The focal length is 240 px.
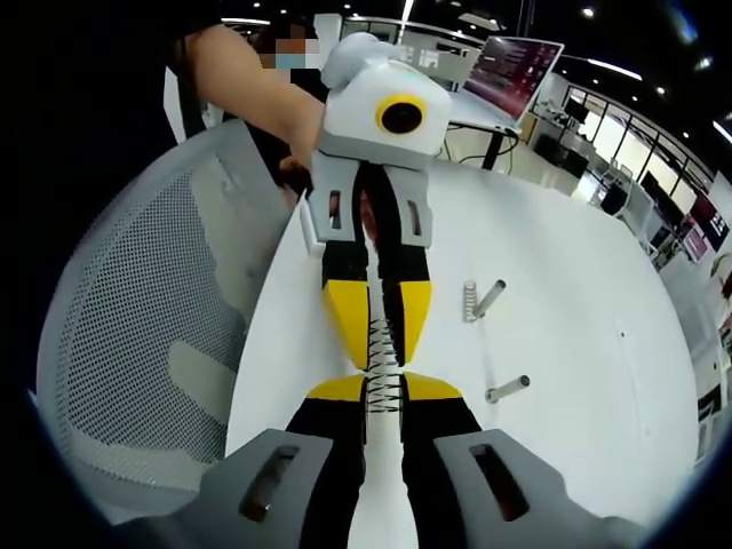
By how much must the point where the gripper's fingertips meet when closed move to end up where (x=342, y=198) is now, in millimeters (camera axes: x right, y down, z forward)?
(-23, -104, 11)

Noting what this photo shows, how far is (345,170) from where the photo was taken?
5.54 inches

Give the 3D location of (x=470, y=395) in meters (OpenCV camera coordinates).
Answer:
(0.092, 0.122, 0.201)

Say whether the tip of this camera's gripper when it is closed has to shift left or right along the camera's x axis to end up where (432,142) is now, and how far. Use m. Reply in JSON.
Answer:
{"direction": "right", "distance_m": 0.031}

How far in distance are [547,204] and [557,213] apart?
0.123 ft

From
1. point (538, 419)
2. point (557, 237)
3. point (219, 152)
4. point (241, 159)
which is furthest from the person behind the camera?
point (557, 237)

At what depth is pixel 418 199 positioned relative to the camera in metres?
0.15

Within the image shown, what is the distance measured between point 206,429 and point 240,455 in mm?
202

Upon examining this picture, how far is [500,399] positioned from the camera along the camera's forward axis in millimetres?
197

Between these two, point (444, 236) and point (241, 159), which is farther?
point (444, 236)

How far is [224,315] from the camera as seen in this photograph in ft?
0.71

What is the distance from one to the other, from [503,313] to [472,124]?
34.9 centimetres

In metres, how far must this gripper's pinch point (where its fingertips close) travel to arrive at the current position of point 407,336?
0.03

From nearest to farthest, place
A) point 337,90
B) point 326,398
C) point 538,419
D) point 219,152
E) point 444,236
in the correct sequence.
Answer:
point 326,398 → point 337,90 → point 538,419 → point 219,152 → point 444,236

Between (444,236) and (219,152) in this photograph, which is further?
(444,236)

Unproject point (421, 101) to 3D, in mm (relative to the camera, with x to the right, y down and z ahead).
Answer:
(24, -88, 103)

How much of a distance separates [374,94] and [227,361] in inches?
10.40

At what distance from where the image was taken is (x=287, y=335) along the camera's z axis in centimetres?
22.3

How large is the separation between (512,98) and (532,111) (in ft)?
16.74

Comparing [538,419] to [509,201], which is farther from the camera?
[509,201]

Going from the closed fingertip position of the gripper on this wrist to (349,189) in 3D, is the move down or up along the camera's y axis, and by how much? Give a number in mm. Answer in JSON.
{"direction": "up", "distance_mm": 110}

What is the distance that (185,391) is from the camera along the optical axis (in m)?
0.15

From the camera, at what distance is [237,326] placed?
0.23 m

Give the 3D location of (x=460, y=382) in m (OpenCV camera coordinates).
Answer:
(0.083, 0.110, 0.209)

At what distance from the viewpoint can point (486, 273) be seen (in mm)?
309

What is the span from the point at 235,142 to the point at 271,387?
0.921 feet

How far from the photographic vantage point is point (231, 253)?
0.24 meters
